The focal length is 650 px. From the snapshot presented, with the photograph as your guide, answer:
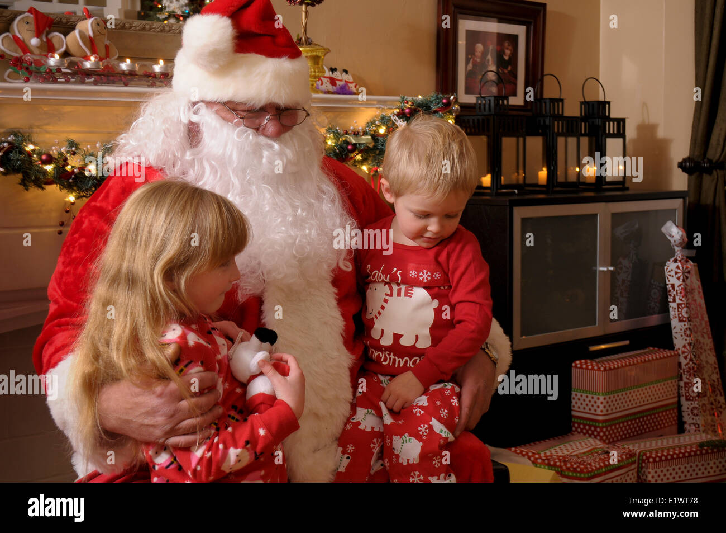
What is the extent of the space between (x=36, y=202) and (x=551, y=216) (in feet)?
7.29

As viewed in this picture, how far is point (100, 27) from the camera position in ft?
7.90

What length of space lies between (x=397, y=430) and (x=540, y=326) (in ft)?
5.59

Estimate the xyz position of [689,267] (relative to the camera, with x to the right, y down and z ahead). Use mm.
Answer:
(1652, 3, 3295)

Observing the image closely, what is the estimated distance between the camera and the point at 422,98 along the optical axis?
2.96m

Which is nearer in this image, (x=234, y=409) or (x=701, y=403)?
(x=234, y=409)

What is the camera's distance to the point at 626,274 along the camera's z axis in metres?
3.43

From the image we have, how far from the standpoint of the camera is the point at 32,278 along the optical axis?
2.45m

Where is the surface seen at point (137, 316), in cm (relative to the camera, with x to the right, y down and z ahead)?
(-43, 10, 123)

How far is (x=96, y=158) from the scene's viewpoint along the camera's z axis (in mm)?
2344

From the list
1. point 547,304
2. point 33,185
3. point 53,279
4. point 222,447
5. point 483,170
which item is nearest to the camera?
point 222,447

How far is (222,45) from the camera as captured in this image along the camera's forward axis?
1695mm

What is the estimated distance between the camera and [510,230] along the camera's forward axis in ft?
9.61

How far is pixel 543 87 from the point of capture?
3.97m

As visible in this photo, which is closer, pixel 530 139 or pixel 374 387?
pixel 374 387

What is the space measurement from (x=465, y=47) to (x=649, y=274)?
1589 mm

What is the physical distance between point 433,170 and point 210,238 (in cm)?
62

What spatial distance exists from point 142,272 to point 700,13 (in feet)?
11.8

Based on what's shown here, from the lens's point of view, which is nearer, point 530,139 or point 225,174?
point 225,174

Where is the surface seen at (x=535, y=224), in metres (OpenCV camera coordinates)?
(0.81, -0.20, 3.05)

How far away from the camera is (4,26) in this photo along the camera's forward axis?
237 cm

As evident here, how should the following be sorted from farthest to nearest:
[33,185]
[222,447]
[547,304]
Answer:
1. [547,304]
2. [33,185]
3. [222,447]

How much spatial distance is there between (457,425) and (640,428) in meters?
1.88
